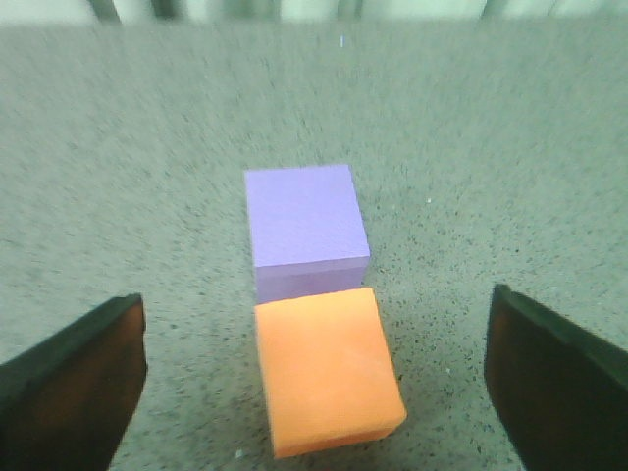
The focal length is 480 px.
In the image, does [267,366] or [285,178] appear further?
[285,178]

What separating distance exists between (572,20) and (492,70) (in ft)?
0.410

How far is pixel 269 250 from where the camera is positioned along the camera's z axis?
24.5cm

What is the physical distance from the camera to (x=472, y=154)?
370 mm

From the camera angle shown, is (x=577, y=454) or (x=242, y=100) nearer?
(x=577, y=454)

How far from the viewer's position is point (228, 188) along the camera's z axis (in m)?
0.337

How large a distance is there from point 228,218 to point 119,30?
0.712 feet

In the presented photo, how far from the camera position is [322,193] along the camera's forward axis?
10.46 inches

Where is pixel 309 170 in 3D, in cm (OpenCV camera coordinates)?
(-0.3, -2.5, 27.4)

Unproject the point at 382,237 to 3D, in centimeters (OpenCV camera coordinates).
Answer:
(4.5, 1.6, 32.4)

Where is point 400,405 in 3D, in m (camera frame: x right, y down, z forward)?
(0.037, 0.083, 0.210)

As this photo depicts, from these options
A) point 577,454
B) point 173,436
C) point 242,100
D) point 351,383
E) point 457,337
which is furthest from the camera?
point 242,100

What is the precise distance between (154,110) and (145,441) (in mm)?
235

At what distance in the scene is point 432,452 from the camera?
25.5 cm

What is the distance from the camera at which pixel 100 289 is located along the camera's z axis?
290mm

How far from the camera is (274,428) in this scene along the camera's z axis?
20.2 centimetres

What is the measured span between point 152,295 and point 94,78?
0.657 ft

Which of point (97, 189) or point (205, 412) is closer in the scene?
point (205, 412)

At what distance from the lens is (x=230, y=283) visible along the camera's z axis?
0.977 ft

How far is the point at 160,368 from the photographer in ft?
0.876

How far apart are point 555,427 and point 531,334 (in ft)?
0.049

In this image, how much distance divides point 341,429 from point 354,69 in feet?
0.991

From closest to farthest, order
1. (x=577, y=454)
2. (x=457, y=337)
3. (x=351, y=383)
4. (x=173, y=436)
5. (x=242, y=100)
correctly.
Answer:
(x=577, y=454)
(x=351, y=383)
(x=173, y=436)
(x=457, y=337)
(x=242, y=100)
